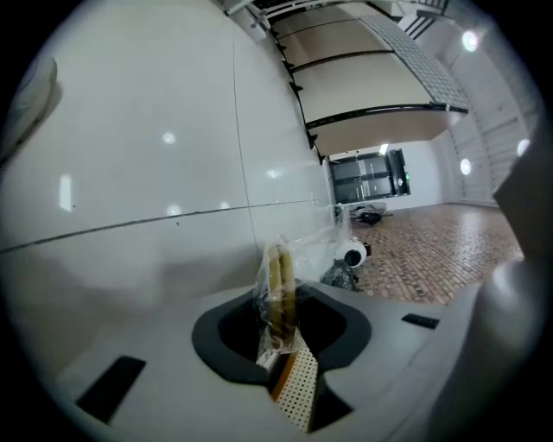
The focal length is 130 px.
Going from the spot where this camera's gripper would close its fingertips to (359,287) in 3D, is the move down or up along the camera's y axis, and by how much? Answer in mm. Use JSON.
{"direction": "down", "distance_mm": 549}

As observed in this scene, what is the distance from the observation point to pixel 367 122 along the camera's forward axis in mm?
891

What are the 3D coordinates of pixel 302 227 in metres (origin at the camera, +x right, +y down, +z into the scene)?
(0.122, 0.044, 0.617)

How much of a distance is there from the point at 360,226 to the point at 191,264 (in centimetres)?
344.0

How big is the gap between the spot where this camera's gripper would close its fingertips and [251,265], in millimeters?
180

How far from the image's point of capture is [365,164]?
14.271ft

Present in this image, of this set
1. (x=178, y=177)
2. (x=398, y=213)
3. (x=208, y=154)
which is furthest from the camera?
(x=398, y=213)

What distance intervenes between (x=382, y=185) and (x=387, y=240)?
372.8cm

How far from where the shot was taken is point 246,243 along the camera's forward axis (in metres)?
0.269

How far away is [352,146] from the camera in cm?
144.8

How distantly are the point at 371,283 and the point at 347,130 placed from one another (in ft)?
4.817

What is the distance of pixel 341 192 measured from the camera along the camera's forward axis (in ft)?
16.254

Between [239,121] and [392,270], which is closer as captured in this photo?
[239,121]

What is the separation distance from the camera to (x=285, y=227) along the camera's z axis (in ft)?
1.444

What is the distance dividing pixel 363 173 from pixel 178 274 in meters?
5.847

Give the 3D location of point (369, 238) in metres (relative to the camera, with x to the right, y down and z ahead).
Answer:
(1.587, 0.354, 1.972)

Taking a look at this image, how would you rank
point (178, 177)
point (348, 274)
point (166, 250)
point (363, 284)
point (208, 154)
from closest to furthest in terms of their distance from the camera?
1. point (166, 250)
2. point (178, 177)
3. point (208, 154)
4. point (348, 274)
5. point (363, 284)

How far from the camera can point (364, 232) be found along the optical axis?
234.1cm

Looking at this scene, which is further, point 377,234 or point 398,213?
point 398,213

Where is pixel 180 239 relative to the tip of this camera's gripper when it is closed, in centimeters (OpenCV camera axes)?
(-13.9, -2.5, 4.2)

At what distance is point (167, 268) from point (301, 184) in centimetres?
65.4

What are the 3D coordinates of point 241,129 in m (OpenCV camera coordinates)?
(-0.089, -0.222, 0.282)

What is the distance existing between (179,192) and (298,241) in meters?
0.465

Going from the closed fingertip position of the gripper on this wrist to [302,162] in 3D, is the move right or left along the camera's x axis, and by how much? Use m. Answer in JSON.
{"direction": "right", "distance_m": 0.155}

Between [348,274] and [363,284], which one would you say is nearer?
[348,274]

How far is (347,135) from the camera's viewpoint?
1.156m

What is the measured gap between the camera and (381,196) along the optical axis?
4.222 m
